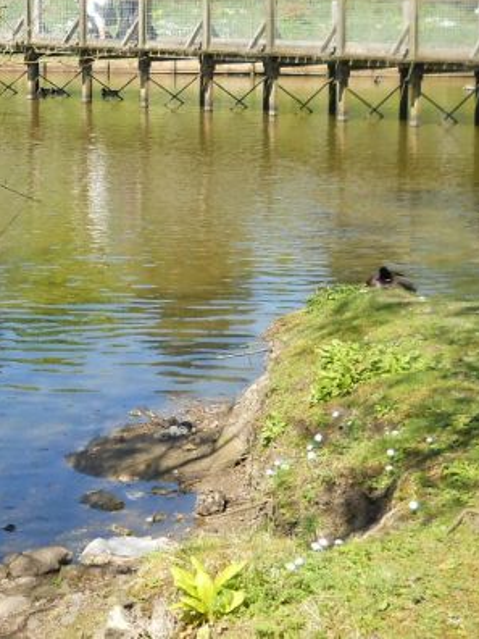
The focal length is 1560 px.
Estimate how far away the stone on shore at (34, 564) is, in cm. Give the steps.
Edge pixels: (6, 570), (71, 554)
Real span ≈ 33.4 cm
Span in the image = √((71 - 6)² + (570 - 554)²) = 67 px
Distance = focal length × real span / span in the image = 1560 × 33.4 / 67 = 777.7 cm
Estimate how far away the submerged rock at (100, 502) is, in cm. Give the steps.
Edge pixels: (82, 495), (125, 506)
Real span ≈ 25.7 cm
Span in the image = √((125 - 82)² + (506 - 495)²) = 44 px
Distance = focal length × real span / span in the image = 1560 × 25.7 / 44 = 911.2 cm
